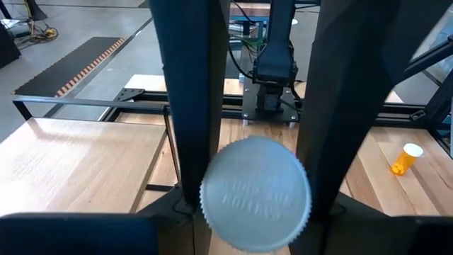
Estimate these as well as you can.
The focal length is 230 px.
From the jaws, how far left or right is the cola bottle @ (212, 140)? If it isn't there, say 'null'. null
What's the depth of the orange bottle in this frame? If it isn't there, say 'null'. ~402 mm.
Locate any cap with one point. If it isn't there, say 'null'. (255, 195)
